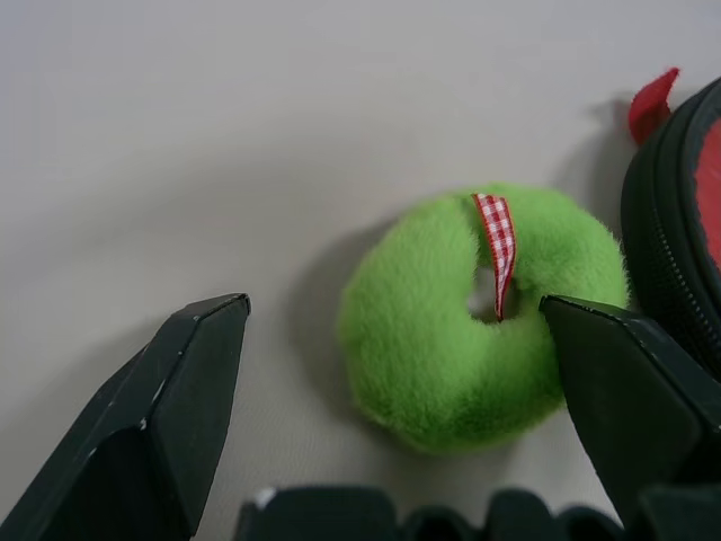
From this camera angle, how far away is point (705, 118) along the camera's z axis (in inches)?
5.23

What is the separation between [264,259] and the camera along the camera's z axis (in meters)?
0.117

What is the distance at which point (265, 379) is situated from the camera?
0.101 meters

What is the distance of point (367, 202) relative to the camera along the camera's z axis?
130 millimetres

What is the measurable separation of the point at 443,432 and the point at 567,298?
0.039m

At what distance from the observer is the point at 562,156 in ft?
0.507

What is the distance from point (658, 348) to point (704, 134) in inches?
4.00

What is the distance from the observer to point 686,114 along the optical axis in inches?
5.28

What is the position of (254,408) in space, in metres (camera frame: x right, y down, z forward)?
(-0.023, 0.030, 0.098)

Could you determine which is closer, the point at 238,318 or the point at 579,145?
the point at 238,318

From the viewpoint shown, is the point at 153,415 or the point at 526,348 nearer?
the point at 153,415

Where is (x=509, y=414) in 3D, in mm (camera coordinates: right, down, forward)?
(31, 29, 91)

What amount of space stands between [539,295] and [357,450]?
53 mm

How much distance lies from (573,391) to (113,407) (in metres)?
0.079

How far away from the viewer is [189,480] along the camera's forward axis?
0.221ft

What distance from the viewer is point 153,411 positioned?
0.060 metres

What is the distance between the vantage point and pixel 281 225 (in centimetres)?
12.3

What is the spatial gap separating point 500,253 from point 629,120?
0.099m

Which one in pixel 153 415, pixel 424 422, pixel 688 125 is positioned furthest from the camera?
pixel 688 125

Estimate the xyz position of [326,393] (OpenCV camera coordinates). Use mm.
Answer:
(-7, 27, 101)

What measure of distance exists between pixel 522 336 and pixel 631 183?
0.073 meters

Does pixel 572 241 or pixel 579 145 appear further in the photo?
pixel 579 145

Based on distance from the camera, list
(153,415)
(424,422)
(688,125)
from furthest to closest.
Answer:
1. (688,125)
2. (424,422)
3. (153,415)
